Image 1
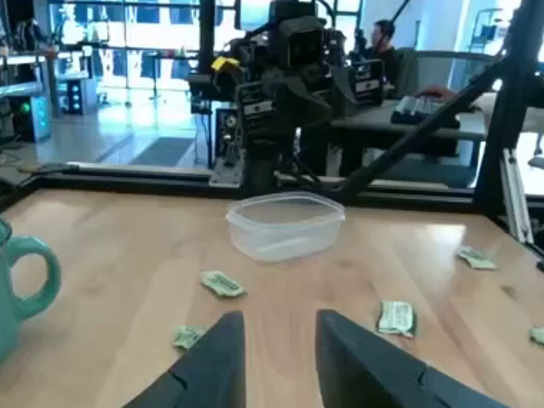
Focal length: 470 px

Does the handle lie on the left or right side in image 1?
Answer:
left
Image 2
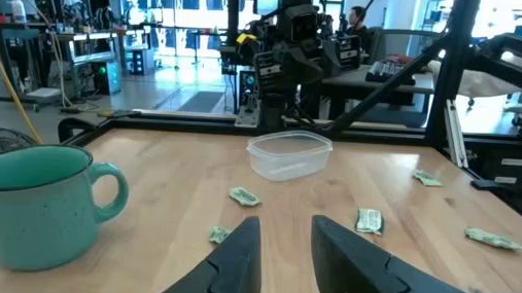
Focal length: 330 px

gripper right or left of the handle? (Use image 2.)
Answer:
right
